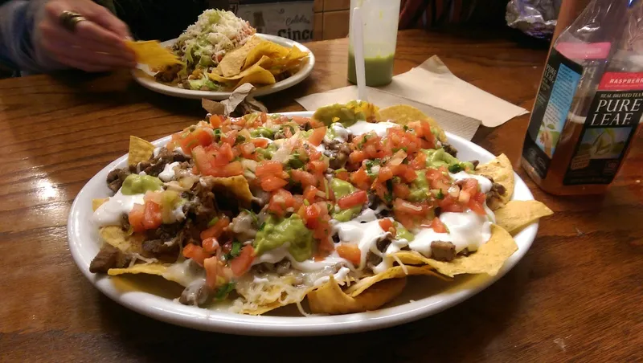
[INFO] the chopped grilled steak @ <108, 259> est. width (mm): 16
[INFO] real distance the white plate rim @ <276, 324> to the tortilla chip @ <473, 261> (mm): 142
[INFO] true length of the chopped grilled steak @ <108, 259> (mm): 26
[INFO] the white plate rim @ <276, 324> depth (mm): 374
